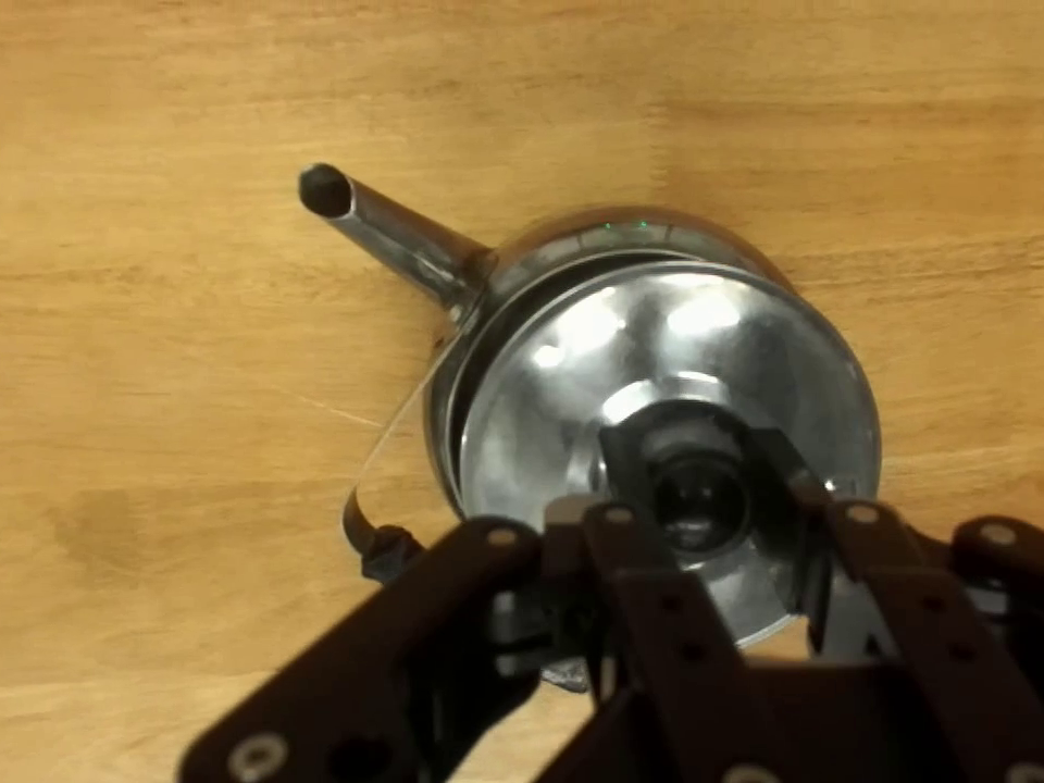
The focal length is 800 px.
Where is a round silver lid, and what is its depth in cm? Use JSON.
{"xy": [675, 330], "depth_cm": 16.4}
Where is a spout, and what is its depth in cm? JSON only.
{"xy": [420, 248], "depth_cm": 19.8}
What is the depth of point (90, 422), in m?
0.267
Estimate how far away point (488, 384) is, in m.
0.166
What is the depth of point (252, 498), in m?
0.276
